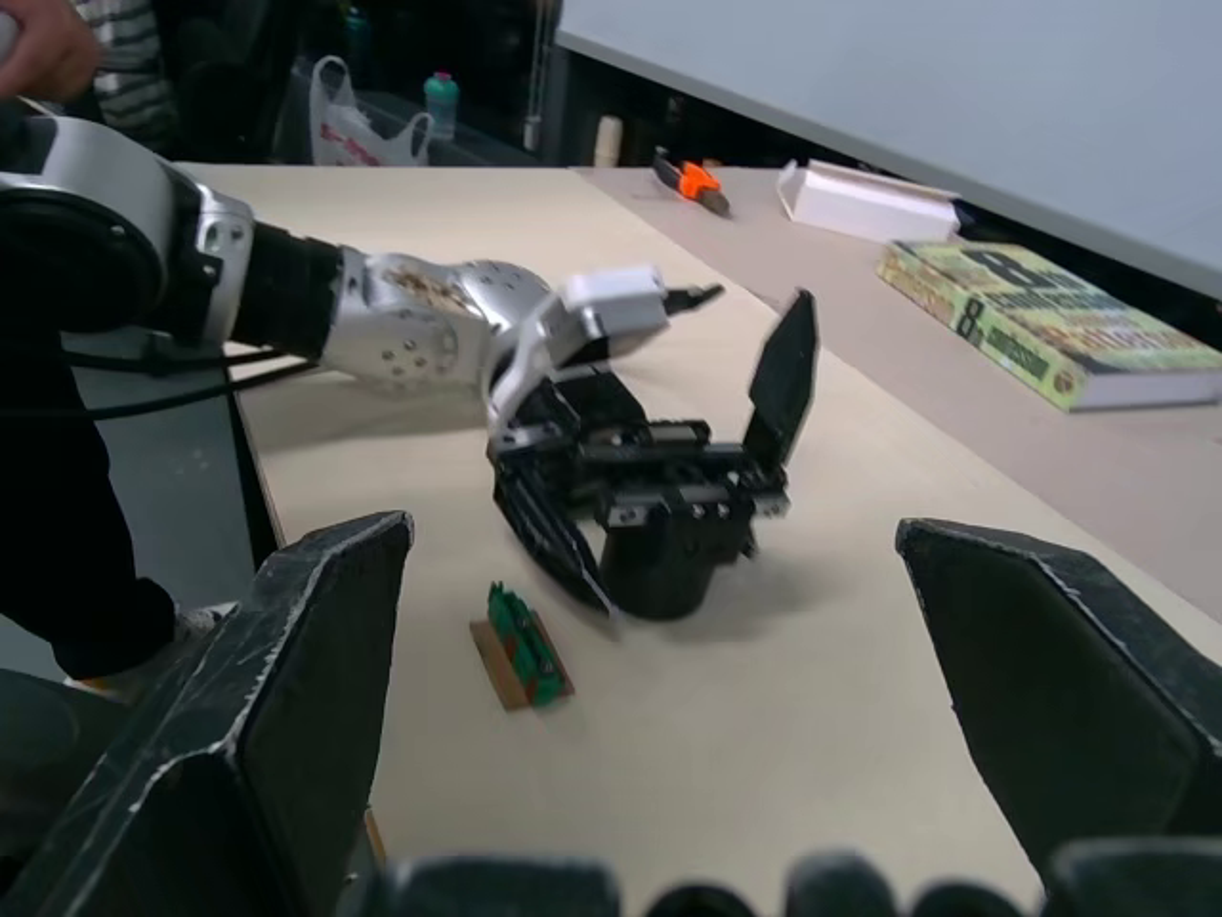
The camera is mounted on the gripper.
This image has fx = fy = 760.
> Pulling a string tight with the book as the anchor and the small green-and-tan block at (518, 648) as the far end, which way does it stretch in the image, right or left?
Left
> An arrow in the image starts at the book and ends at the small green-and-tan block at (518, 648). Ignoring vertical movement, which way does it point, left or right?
Left
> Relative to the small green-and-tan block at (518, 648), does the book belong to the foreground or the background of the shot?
The background
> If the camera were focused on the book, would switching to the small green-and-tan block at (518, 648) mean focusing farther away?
No
